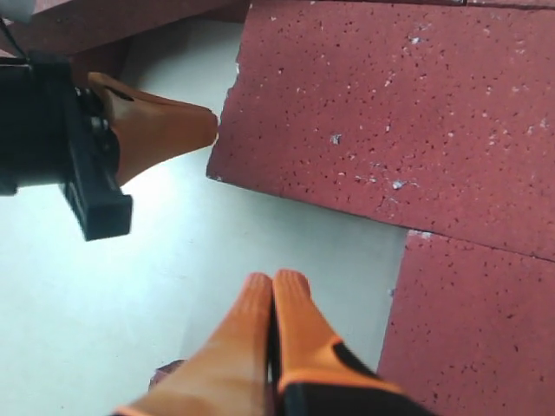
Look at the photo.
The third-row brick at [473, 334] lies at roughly 202 mm from the camera.
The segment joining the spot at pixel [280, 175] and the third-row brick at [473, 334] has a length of 126 mm.
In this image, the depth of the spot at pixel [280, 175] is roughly 247 mm.
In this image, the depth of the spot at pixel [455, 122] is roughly 218 mm.
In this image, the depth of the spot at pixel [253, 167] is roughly 255 mm.
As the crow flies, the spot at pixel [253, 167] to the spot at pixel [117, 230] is 100 mm.
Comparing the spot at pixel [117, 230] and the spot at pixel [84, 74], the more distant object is the spot at pixel [84, 74].
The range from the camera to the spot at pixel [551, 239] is 197 mm.
